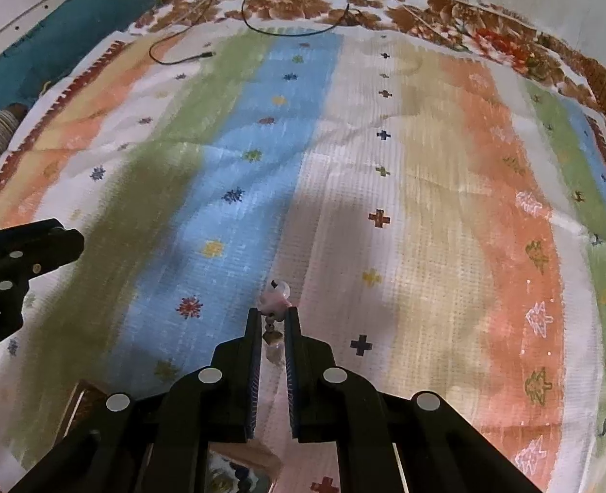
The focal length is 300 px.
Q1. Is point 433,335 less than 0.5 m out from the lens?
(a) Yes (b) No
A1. (a) Yes

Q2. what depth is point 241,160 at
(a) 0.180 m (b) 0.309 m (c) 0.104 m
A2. (b) 0.309 m

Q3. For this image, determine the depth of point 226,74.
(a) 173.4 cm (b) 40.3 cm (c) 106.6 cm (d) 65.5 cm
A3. (b) 40.3 cm

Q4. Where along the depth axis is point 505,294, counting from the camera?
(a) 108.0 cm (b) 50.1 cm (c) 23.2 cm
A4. (c) 23.2 cm

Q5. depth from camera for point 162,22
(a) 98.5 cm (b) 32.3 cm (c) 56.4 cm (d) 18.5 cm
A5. (c) 56.4 cm

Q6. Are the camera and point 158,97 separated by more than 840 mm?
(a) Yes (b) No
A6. (b) No

